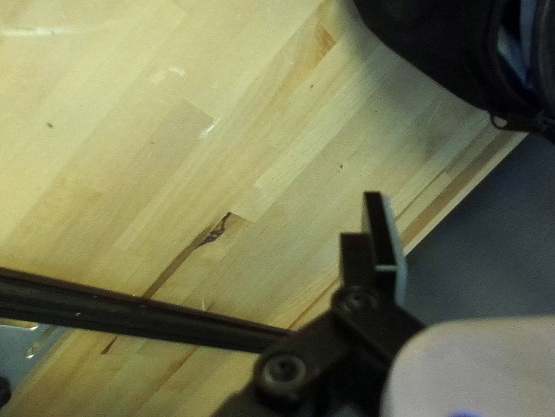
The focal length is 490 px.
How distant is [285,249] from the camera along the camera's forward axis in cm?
41.8

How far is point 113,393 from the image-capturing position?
0.43 meters

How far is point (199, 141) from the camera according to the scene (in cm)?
30.8

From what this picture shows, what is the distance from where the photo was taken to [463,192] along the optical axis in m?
0.50

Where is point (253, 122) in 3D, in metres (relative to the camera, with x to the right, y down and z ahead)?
(-0.015, -0.055, 0.317)

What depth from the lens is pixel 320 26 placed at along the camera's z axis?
0.29m

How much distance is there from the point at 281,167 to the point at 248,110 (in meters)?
0.06

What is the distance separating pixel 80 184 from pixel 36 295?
7.3 centimetres

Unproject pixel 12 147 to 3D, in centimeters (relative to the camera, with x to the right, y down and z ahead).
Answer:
(-13.2, -3.1, 25.9)

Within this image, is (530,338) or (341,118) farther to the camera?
(341,118)

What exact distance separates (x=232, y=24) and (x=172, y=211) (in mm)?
129

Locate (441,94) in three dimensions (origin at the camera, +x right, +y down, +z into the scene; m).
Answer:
(0.133, -0.092, 0.384)

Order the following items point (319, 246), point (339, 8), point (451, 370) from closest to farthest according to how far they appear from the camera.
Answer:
point (451, 370)
point (339, 8)
point (319, 246)

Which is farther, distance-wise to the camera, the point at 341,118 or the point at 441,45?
the point at 341,118

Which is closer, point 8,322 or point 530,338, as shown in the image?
point 530,338

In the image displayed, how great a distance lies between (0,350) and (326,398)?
0.29 meters

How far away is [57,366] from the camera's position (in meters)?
0.38

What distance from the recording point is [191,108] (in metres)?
0.29

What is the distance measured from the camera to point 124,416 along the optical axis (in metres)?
0.46

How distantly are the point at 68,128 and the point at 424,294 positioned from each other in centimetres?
50.3

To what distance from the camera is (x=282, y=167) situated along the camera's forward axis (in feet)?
1.17

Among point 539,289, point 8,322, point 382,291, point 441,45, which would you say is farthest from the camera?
point 539,289

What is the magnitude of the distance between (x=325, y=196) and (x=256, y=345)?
164 mm
